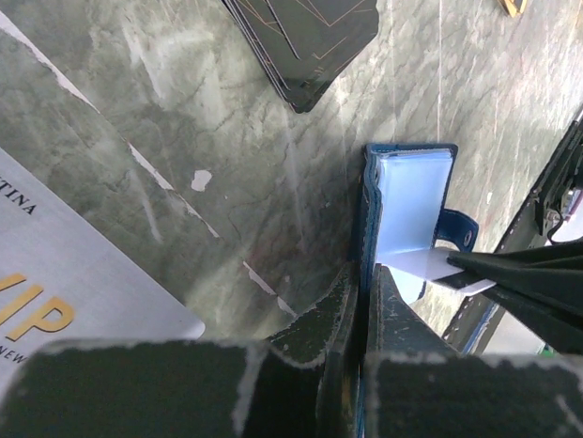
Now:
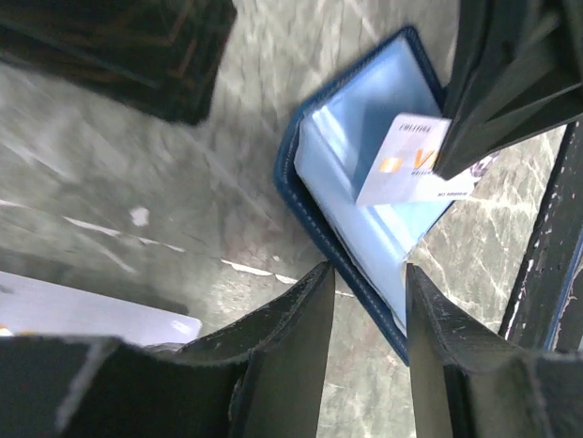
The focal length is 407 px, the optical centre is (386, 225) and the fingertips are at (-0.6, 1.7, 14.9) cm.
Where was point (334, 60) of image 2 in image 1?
[409, 116]
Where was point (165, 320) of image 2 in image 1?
[173, 315]
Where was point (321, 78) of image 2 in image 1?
[395, 128]
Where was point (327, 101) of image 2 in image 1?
[392, 157]
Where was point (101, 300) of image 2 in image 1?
[125, 263]
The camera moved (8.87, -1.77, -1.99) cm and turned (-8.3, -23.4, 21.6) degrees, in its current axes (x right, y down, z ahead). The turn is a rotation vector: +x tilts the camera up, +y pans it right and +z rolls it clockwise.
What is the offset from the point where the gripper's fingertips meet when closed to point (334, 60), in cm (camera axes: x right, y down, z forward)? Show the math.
Match in image 1: (409, 116)
Lens distortion: small
Without the rotation = (409, 116) rotated by (8.3, 23.4, -21.6) degrees = (529, 2)
Disparity in x = 529 − 334 = 195 px
Pixels from centre = 529 − 386 = 143 px
Depth = (focal length × move right − pixels from centre × move ahead) ÷ disparity = (407 × 8.87 − 143 × (-1.99)) ÷ 195 = (3610.09 − (-284.57)) ÷ 195 = 3894.66 ÷ 195 = 20.0 cm
Right of the camera = (x − centre x) × depth ÷ focal length = (334 − 386) × 20.0 ÷ 407 = -2.6 cm
Down from the camera = (y − centre y) × depth ÷ focal length = (60 − 225) × 20.0 ÷ 407 = -8.1 cm
From the fingertips = (right, down, depth) − fingertips = (-2.6, -8.1, 20.0) − (-0.6, 1.7, 14.9) = (-2.0, -9.8, 5.1) cm
Is that point where the fingertips would close? no
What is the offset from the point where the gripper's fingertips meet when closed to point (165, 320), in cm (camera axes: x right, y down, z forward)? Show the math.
Match in image 1: (173, 315)
Lens distortion: small
Without the rotation = (173, 315) rotated by (8.3, 23.4, -21.6) degrees = (386, 283)
Disparity in x = 386 − 165 = 221 px
Pixels from centre = 386 − 386 = 0 px
Depth = (focal length × move right − pixels from centre × move ahead) ÷ disparity = (407 × 8.87 − 0 × (-1.99)) ÷ 221 = (3610.09 − 0) ÷ 221 = 3610.09 ÷ 221 = 16.3 cm
Right of the camera = (x − centre x) × depth ÷ focal length = (165 − 386) × 16.3 ÷ 407 = -8.9 cm
Down from the camera = (y − centre y) × depth ÷ focal length = (320 − 225) × 16.3 ÷ 407 = 3.8 cm
From the fingertips = (right, down, depth) − fingertips = (-8.9, 3.8, 16.3) − (-0.6, 1.7, 14.9) = (-8.3, 2.1, 1.4) cm
Is that point where the fingertips would close? no
